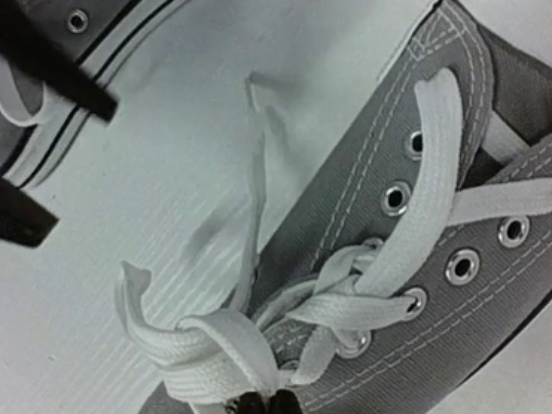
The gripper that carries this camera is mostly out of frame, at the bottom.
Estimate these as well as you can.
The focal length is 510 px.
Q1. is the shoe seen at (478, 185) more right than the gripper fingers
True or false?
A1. True.

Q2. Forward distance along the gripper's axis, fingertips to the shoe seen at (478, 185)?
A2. About 4.5cm.

